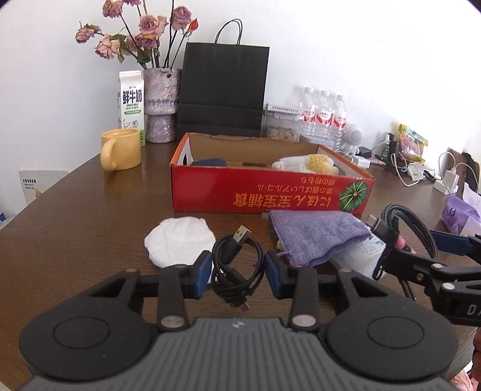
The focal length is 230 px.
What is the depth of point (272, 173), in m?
0.300
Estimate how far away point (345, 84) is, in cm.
68.6
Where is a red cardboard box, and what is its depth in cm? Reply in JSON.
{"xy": [248, 186], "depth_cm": 30.6}
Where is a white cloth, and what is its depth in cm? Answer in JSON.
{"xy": [177, 241], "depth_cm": 23.5}
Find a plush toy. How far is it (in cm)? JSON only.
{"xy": [318, 163], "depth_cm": 37.0}
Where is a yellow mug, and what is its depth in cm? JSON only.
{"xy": [121, 144], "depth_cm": 41.5}
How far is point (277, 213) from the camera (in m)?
0.315
